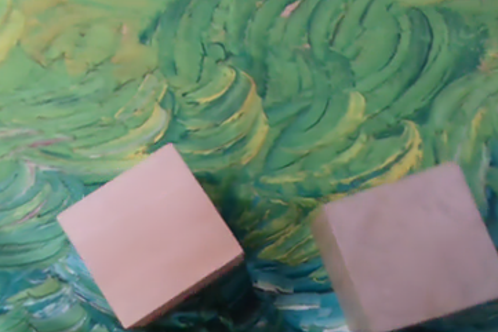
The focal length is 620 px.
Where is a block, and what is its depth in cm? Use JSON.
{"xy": [413, 265], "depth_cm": 25.2}
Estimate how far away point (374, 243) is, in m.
0.26
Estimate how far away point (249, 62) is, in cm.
33.0
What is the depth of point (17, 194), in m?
0.33
